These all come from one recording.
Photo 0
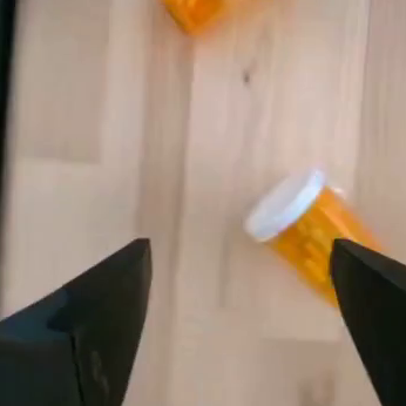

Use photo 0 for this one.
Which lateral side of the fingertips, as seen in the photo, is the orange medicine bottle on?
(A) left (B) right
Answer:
B
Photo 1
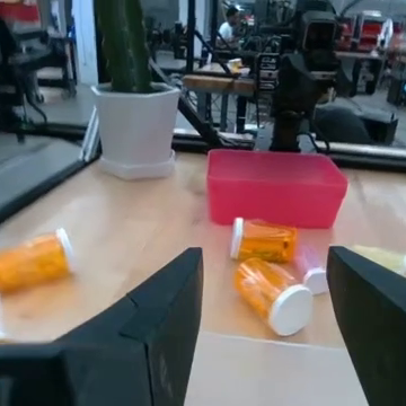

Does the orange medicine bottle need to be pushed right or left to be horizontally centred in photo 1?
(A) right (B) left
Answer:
B
